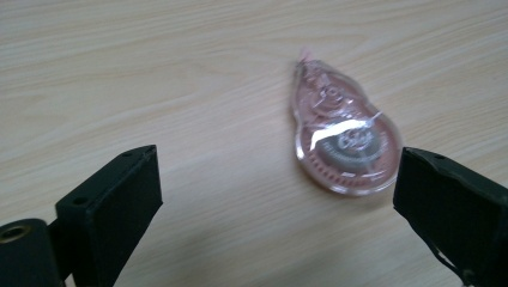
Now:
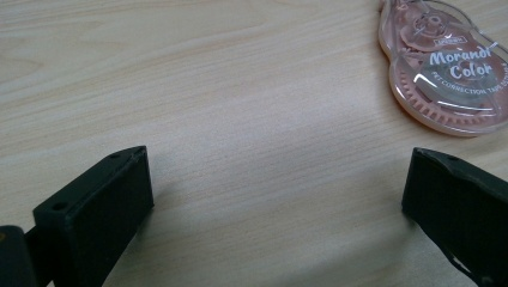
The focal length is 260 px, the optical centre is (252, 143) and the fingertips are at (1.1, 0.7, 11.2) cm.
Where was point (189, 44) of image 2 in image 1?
[124, 116]
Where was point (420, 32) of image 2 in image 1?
[322, 101]
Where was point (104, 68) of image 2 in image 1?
[44, 143]
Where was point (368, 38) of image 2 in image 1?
[284, 103]
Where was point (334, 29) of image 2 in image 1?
[255, 95]
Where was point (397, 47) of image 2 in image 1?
[303, 114]
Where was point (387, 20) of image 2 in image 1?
[298, 88]
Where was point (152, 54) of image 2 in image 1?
[90, 127]
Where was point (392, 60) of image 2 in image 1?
[299, 126]
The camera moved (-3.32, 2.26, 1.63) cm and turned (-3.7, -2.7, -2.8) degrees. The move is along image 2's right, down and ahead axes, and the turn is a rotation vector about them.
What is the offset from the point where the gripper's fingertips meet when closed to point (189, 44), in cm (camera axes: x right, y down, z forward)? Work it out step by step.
Same point in image 1: (124, 116)
Lens distortion: small
Without the rotation = (124, 116) rotated by (3.7, 2.7, 2.8) degrees = (140, 94)
Disparity in y = 94 − 44 = 50 px
Pixels from centre = 94 − 143 = -49 px
Depth = (focal length × move down − pixels from centre × move ahead) ÷ disparity = (260 × 2.26 − (-49) × 1.63) ÷ 50 = (587.6 − (-79.87)) ÷ 50 = 667.47 ÷ 50 = 13.3 cm
Right of the camera = (x − centre x) × depth ÷ focal length = (189 − 252) × 13.3 ÷ 260 = -3.2 cm
Down from the camera = (y − centre y) × depth ÷ focal length = (44 − 143) × 13.3 ÷ 260 = -5.1 cm
From the fingertips = (right, down, depth) − fingertips = (-3.2, -5.1, 13.3) − (1.1, 0.7, 11.2) = (-4.3, -5.8, 2.1) cm
Between the fingers? no
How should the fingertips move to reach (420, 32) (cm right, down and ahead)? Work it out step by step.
Same point in image 1: (322, 101)
Lens distortion: small
Without the rotation = (322, 101) rotated by (3.7, 2.7, 2.8) degrees = (339, 87)
Disparity in x = 339 − 420 = -81 px
Pixels from centre = 339 − 252 = 87 px
Depth = (focal length × move right − pixels from centre × move ahead) ÷ disparity = (260 × (-3.32) − 87 × 1.63) ÷ (-81) = (-863.2 − 141.81) ÷ (-81) = -1005.01 ÷ (-81) = 12.4 cm
Right of the camera = (x − centre x) × depth ÷ focal length = (420 − 252) × 12.4 ÷ 260 = 8.0 cm
Down from the camera = (y − centre y) × depth ÷ focal length = (32 − 143) × 12.4 ÷ 260 = -5.3 cm
From the fingertips = (right, down, depth) − fingertips = (8.0, -5.3, 12.4) − (1.1, 0.7, 11.2) = (6.9, -6.0, 1.2) cm
Between the fingers? no
